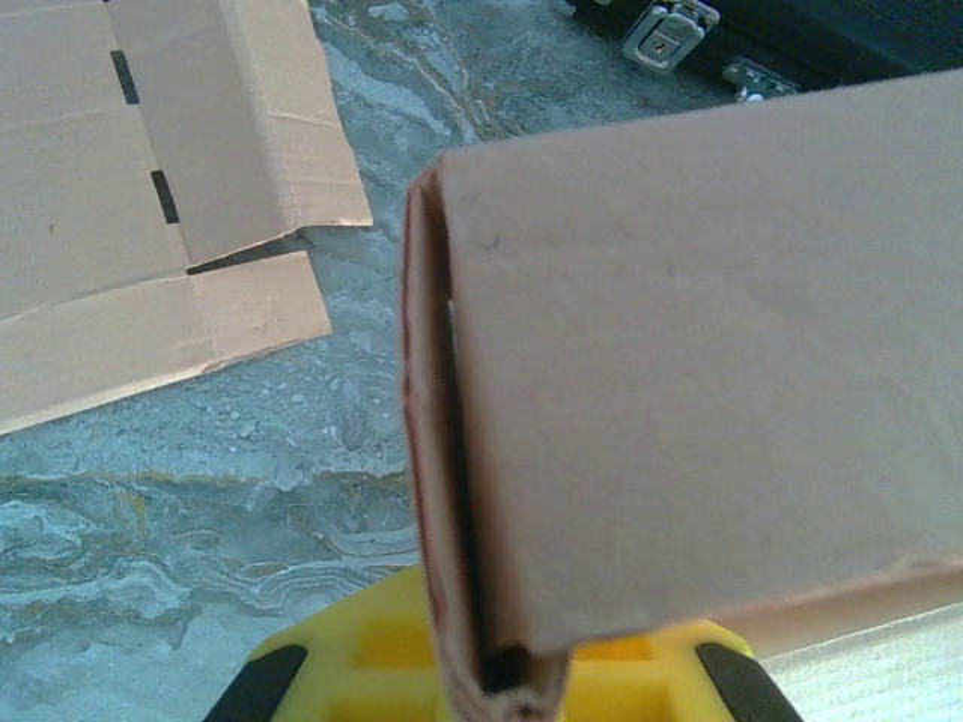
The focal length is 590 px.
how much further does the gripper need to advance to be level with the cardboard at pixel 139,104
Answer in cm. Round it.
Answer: 16cm
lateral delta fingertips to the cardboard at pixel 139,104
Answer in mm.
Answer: left: 130mm
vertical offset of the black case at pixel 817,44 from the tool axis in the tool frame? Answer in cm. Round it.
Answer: up: 9cm
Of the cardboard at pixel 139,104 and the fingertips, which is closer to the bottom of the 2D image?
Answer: the fingertips
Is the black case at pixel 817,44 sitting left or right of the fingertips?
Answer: right
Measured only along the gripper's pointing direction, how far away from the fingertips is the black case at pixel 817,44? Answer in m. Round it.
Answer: 0.20m
